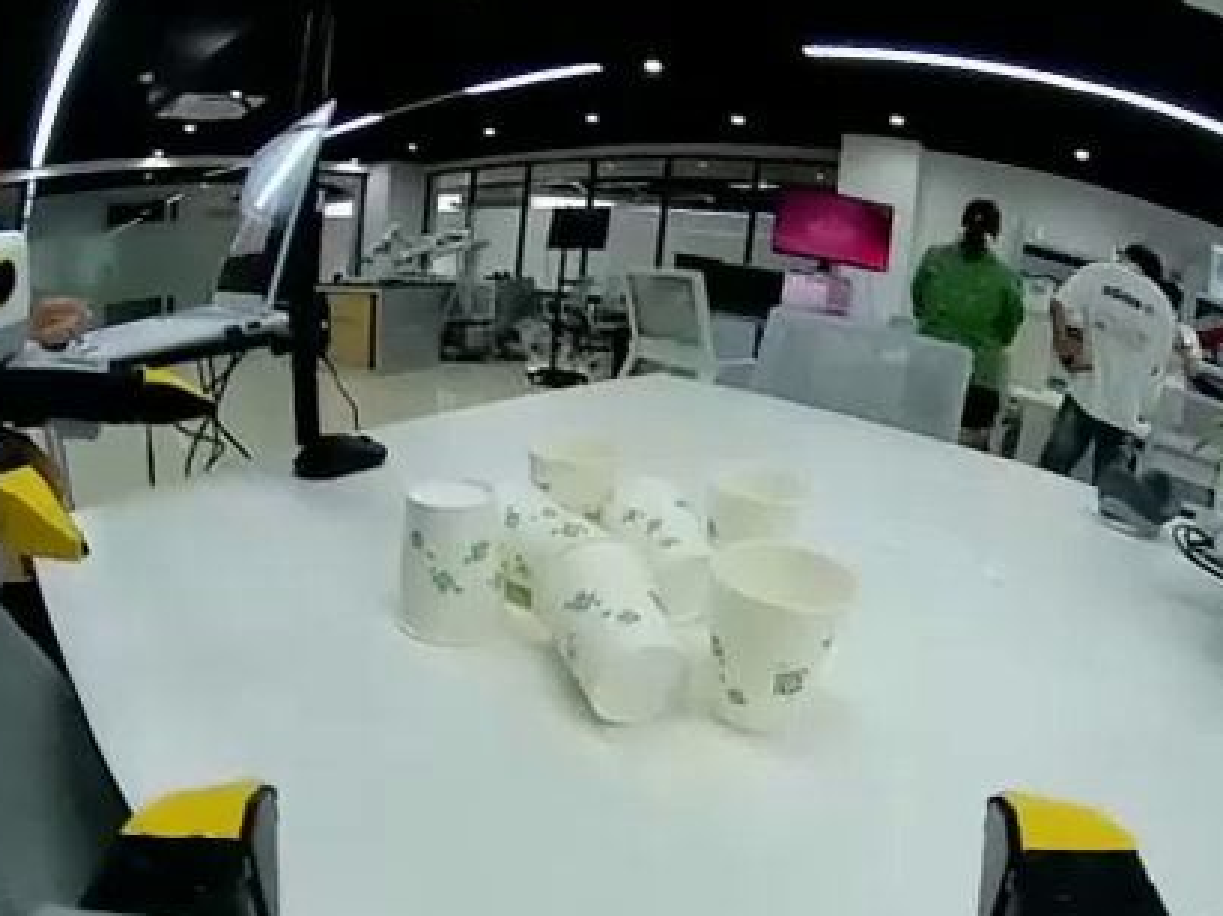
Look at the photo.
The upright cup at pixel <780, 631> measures 0.063 m across.
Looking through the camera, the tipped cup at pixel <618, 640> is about 0.293 m away.
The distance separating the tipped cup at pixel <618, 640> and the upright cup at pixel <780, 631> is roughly 0.076 m.
